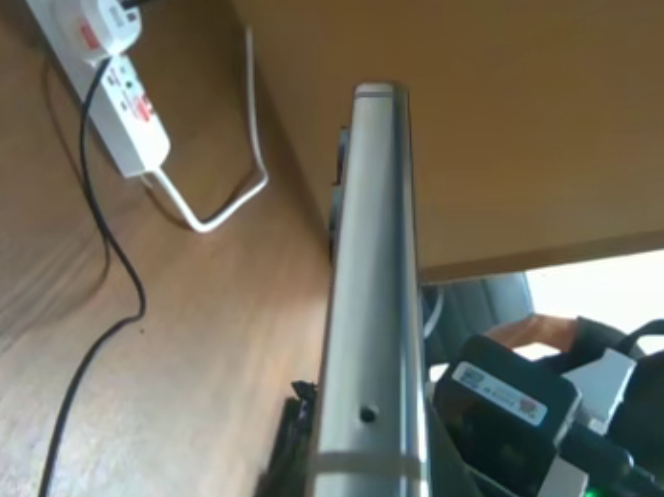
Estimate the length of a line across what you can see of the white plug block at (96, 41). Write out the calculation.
Physical span ≈ 6.9 cm
Edges: (60, 61), (139, 19)
Span in pixels = sqrt((139 - 60)^2 + (61 - 19)^2) = 89 px
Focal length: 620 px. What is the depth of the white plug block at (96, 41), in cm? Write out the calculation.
Distance = focal length * physical span / span in pixels = 620 * 6.9 / 89 = 48.1 cm
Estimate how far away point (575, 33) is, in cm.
80.5
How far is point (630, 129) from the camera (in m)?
0.852
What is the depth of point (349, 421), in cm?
7.4
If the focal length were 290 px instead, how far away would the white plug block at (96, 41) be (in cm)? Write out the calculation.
Distance = focal length * physical span / span in pixels = 290 * 6.9 / 89 = 22.5 cm
